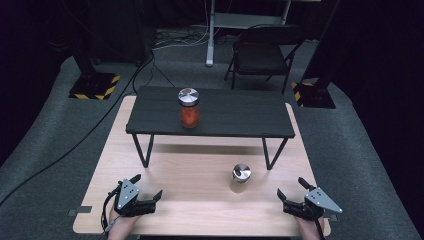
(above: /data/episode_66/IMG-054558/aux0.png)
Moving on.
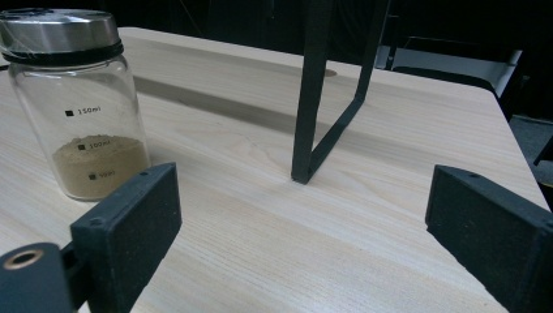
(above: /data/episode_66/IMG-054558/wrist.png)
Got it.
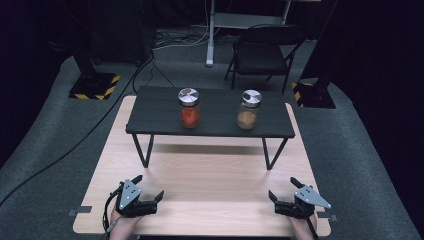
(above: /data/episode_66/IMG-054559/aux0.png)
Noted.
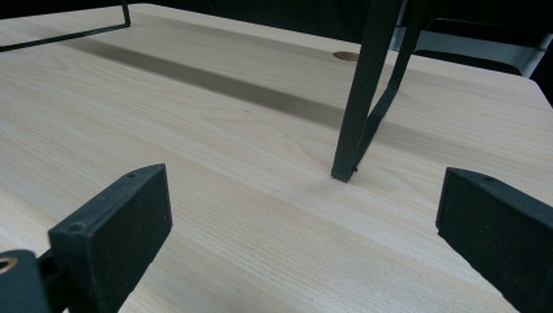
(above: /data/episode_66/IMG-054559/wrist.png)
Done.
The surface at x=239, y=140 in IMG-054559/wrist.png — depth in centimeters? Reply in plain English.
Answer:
It's 31.8 centimetres away.
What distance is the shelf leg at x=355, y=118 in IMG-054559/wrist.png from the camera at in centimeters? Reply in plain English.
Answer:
Depth: 24.4 centimetres.
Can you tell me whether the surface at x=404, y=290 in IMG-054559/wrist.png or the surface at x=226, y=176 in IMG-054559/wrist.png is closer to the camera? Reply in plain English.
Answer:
The surface at x=404, y=290 in IMG-054559/wrist.png is the nearer one.
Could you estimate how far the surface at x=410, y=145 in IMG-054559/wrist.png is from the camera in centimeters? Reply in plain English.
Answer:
Around 33.3 centimetres.
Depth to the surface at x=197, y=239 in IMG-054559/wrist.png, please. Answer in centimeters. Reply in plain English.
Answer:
Looks like 20.7 centimetres.
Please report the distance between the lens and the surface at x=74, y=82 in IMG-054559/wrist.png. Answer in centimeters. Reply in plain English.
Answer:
Close to 41.1 centimetres.
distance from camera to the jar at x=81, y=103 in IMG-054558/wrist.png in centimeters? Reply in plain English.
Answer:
Approximately 11.7 centimetres.
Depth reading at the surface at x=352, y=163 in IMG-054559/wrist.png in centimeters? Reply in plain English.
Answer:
About 26.3 centimetres.
